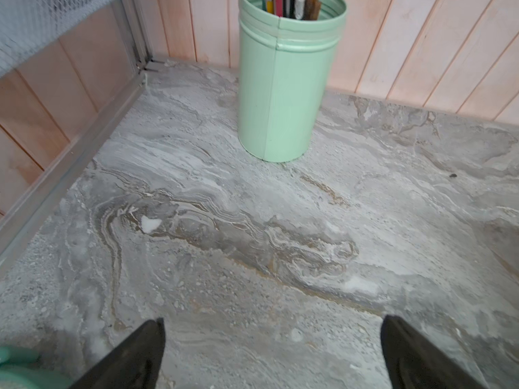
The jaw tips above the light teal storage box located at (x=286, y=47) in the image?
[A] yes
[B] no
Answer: B
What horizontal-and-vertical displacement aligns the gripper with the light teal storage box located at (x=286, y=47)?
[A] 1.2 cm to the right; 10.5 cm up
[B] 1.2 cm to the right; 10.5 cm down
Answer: A
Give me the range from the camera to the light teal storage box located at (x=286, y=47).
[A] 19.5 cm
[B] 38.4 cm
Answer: A
